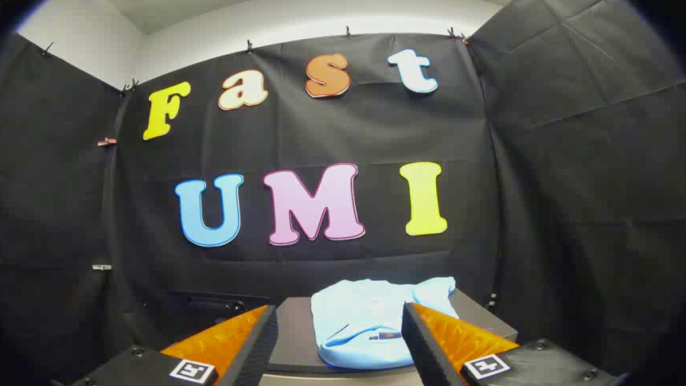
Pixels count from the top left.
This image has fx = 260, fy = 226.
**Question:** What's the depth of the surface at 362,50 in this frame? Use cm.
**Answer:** 105.6 cm, roughly.

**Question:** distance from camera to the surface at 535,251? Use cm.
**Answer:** 74.2 cm from the camera.

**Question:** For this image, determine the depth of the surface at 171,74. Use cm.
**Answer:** About 109.1 cm.

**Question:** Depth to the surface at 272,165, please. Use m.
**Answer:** Close to 0.975 m.

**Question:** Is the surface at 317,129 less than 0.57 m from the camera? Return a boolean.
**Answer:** false

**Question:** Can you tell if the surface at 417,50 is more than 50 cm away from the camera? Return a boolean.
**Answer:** true

